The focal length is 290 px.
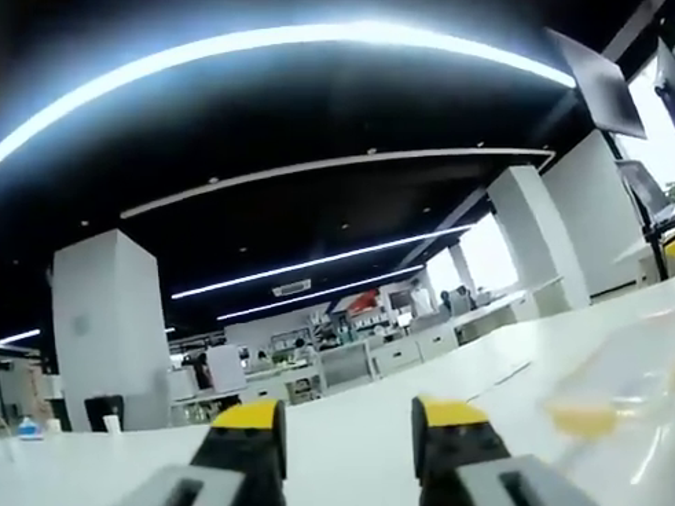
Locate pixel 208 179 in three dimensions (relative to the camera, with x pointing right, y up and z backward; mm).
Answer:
(-1289, 742, -2630)

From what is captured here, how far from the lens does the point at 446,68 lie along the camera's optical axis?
2.130 m

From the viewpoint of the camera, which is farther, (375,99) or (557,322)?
(375,99)

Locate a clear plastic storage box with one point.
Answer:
[633,377]

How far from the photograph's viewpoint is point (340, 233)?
180.33 inches

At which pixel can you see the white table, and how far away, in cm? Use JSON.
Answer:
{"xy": [351, 480], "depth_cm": 29.6}

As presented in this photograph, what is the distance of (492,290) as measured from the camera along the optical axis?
5.352 metres

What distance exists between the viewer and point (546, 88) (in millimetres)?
2429

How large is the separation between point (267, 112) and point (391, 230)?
3.342 metres

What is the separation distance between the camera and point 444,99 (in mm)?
2528

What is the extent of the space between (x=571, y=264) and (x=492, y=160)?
2.023m

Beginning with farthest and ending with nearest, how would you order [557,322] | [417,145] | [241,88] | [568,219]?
[568,219] → [417,145] → [241,88] → [557,322]

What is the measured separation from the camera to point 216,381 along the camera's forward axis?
2.127 m

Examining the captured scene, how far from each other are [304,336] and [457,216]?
3717mm

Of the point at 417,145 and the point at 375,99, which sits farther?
the point at 417,145

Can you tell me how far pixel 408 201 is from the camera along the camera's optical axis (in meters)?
4.298

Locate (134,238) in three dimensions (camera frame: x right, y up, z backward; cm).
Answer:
(-250.6, 20.4, -293.1)

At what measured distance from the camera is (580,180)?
3526mm

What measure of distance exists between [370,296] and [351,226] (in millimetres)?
1581
